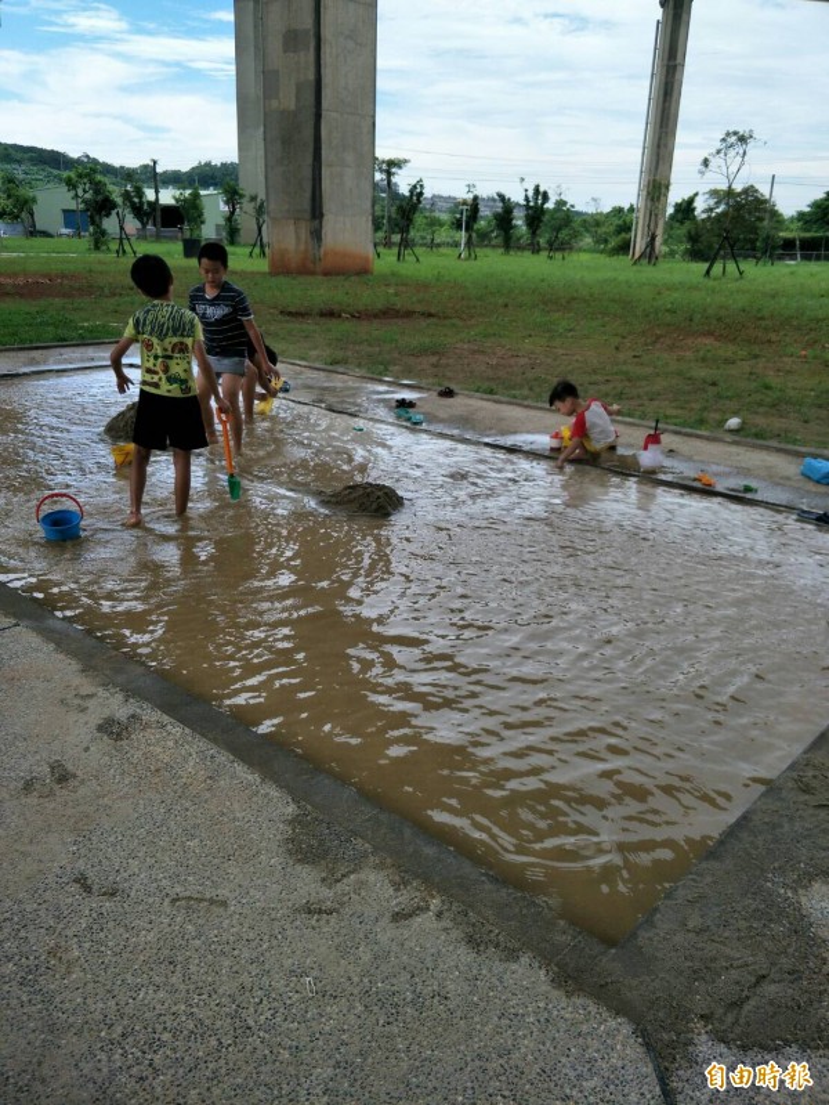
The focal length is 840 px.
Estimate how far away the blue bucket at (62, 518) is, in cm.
491.4
